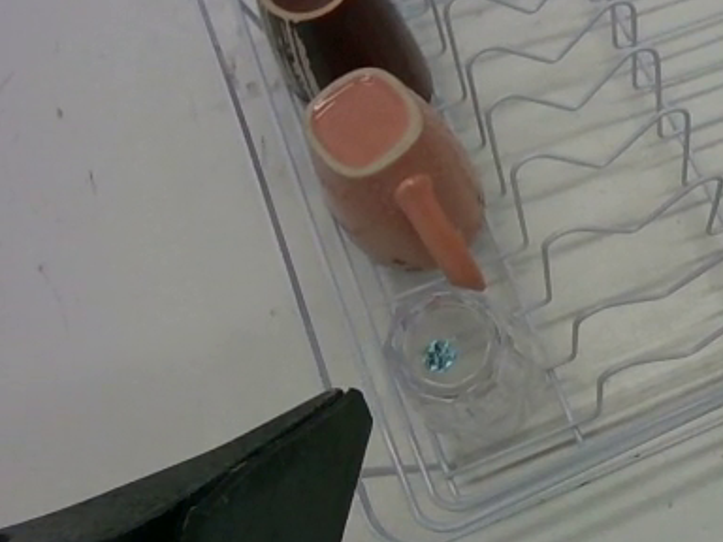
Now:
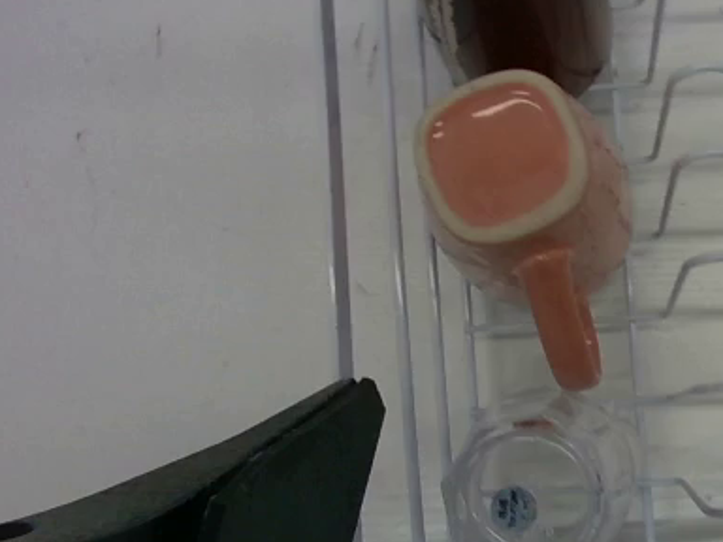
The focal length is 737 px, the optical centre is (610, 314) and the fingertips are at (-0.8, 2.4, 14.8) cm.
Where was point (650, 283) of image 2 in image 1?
[511, 236]
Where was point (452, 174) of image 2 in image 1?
[334, 139]
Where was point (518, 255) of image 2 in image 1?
[393, 183]
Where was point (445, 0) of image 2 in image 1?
[302, 55]
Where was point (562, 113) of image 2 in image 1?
[396, 88]
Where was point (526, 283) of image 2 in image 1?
[404, 204]
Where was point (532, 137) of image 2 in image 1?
[381, 103]
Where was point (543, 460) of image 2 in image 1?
[450, 319]
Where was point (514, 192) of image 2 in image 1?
[378, 139]
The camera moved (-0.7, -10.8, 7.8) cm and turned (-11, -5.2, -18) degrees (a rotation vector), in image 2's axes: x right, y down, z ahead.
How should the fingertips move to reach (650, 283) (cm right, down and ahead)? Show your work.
In image 1: (511, 236)
Lens distortion: small
Corrected for the turn = (511, 236) rotated by (11, 5.2, 18) degrees = (627, 74)
Shift in y = 74 − 283 = -209 px
Pixels from centre = 74 − 314 = -240 px
Depth = (focal length × move down − pixels from centre × move ahead) / shift = (737 × (-10.8) − (-240) × 7.8) / (-209) = (-7959.6 − (-1872)) / (-209) = -6087.6 / (-209) = 29.1 cm
Right of the camera = (x − centre x) × depth / focal length = (650 − 610) × 29.1 / 737 = 1.6 cm
Down from the camera = (y − centre y) × depth / focal length = (283 − 314) × 29.1 / 737 = -1.2 cm
Offset = (right, down, depth) − fingertips = (1.6, -1.2, 29.1) − (-0.8, 2.4, 14.8) = (2.4, -3.6, 14.3) cm
Would the fingertips close on that exact spot? no
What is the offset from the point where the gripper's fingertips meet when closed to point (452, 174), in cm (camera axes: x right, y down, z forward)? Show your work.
In image 1: (334, 139)
Lens distortion: small
Corrected for the turn = (334, 139) rotated by (11, 5.2, 18) degrees = (482, -83)
Shift in y = -83 − 174 = -257 px
Pixels from centre = -83 − 314 = -397 px
Depth = (focal length × move down − pixels from centre × move ahead) / shift = (737 × (-10.8) − (-397) × 7.8) / (-257) = (-7959.6 − (-3096.6)) / (-257) = -4863 / (-257) = 18.9 cm
Right of the camera = (x − centre x) × depth / focal length = (452 − 610) × 18.9 / 737 = -4.1 cm
Down from the camera = (y − centre y) × depth / focal length = (174 − 314) × 18.9 / 737 = -3.6 cm
Offset = (right, down, depth) − fingertips = (-4.1, -3.6, 18.9) − (-0.8, 2.4, 14.8) = (-3.3, -6.0, 4.1) cm
Would the fingertips close on that exact spot? no
